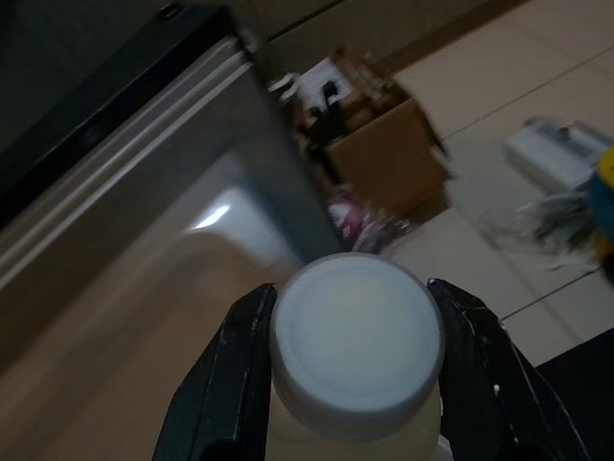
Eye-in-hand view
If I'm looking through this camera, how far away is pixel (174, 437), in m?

0.069m.

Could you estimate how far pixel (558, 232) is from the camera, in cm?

104.8cm.

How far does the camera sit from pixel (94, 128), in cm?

16.3cm.

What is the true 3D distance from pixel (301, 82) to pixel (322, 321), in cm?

107.6cm.

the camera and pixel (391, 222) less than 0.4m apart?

Nope.

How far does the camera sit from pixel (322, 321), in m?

0.092m.

